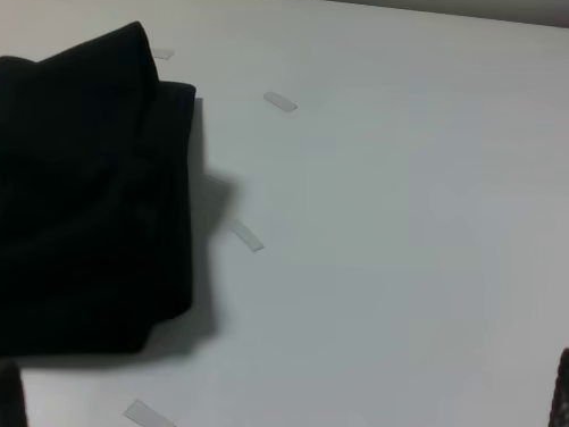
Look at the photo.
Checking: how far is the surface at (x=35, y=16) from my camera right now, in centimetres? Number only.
64.6

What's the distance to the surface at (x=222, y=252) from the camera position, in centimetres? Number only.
44.3

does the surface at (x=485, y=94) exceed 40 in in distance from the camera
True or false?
false

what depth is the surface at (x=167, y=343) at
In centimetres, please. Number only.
39.5

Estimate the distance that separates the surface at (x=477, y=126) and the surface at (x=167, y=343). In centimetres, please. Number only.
28.8

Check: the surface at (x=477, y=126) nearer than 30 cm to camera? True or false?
false

